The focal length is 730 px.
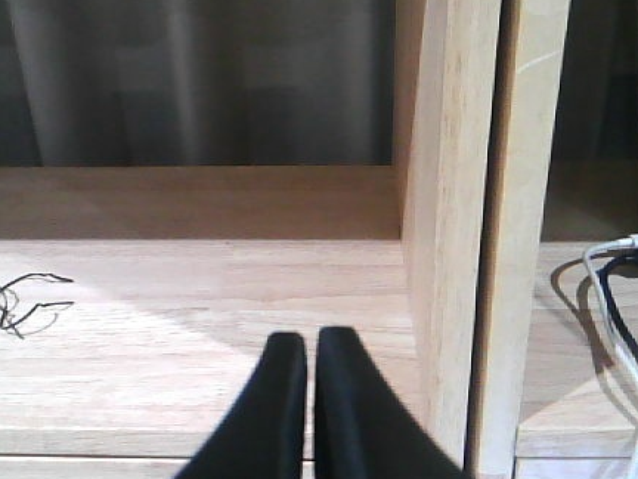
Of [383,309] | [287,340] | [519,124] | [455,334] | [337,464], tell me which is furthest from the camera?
[383,309]

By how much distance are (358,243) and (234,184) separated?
5.31 inches

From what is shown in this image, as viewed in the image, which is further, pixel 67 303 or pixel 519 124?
pixel 67 303

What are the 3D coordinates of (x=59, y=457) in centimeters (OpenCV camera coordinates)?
(-12.1, 10.2, 34.9)

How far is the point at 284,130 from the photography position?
0.67 metres

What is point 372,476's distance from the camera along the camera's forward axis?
73 millimetres

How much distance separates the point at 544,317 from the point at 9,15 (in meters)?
0.51

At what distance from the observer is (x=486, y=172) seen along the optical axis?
0.901 feet

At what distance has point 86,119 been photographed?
66.1 cm

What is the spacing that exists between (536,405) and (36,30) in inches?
20.09

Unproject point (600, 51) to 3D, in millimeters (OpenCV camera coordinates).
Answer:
(232, -155, 599)

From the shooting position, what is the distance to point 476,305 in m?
0.31

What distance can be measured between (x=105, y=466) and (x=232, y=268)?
0.15m

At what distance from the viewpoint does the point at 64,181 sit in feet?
1.90

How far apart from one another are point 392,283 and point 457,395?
124 mm

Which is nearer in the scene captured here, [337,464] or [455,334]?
[337,464]

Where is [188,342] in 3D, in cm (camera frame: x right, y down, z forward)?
(-6.9, 5.4, 39.1)

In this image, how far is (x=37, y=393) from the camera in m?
0.36

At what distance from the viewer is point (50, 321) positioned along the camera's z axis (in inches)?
16.14

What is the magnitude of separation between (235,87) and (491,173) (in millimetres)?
409

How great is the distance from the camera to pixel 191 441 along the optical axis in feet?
1.11

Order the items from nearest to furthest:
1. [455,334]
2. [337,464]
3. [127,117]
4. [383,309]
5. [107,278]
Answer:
1. [337,464]
2. [455,334]
3. [383,309]
4. [107,278]
5. [127,117]

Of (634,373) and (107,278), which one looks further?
(107,278)
